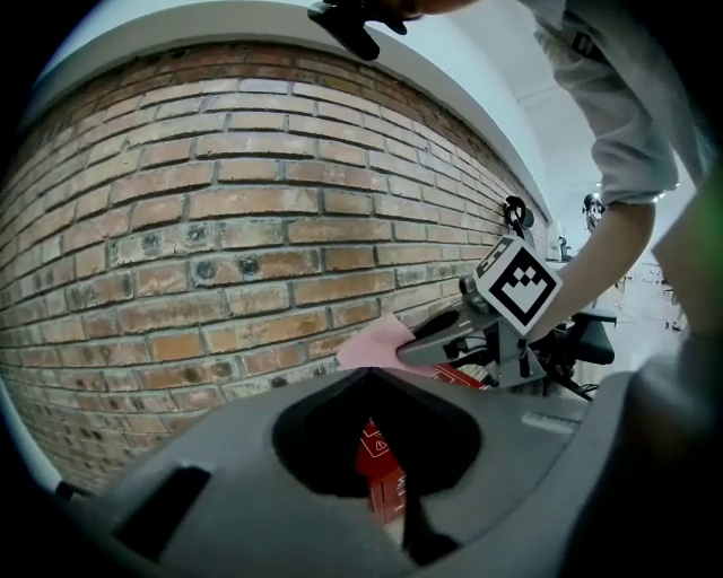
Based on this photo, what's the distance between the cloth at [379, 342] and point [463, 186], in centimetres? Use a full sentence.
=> The cloth at [379, 342] and point [463, 186] sit about 67.5cm from each other.
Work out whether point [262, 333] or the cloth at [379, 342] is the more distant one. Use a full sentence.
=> Between point [262, 333] and the cloth at [379, 342], the one lying at greater depth is point [262, 333].
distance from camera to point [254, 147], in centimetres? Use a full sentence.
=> The depth of point [254, 147] is 23.2cm.
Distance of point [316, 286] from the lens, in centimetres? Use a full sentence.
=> The camera sees point [316, 286] at a depth of 32.5cm.
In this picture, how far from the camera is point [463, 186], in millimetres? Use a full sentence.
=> The z-distance from the camera to point [463, 186] is 548mm.
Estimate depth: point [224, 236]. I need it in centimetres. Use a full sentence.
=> Point [224, 236] sits 23.5cm from the camera.
